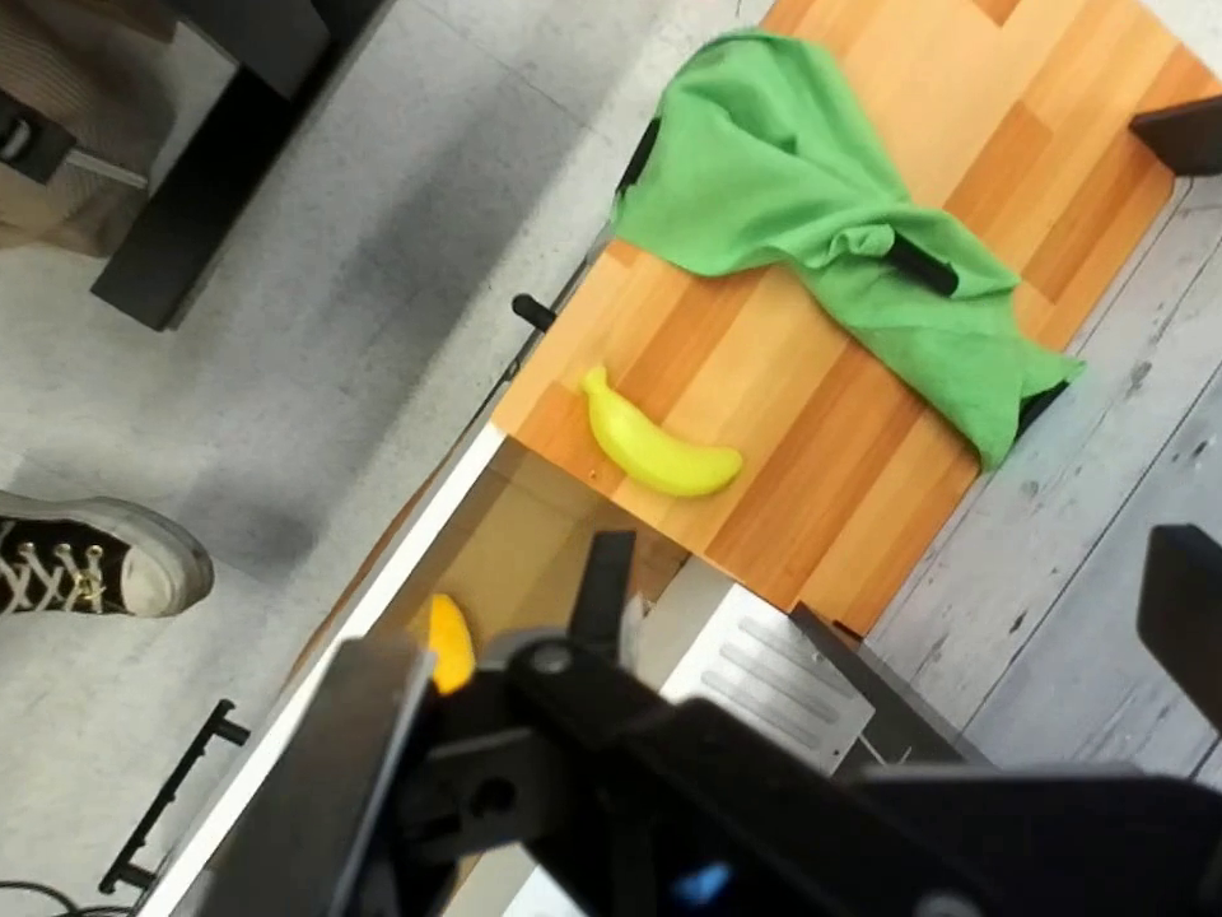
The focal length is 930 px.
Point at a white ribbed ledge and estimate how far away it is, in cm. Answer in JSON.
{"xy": [770, 676], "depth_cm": 53.1}
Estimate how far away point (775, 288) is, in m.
0.493
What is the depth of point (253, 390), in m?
0.975
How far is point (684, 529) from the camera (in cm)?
50.8
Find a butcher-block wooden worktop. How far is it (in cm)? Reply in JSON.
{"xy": [815, 473], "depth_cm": 51.8}
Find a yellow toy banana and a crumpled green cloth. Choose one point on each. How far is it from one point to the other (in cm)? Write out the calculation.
Yellow toy banana: pixel (656, 447), depth ≈ 47.4 cm
Crumpled green cloth: pixel (802, 180), depth ≈ 45.2 cm
Offset in the image plane ≈ 14.8 cm
Depth offset = 47.4 - 45.2 = 2.2 cm
Straight-line distance = √(offset in the image plane² + depth offset²) = √(14.8² + 2.2²) = 15.0 cm
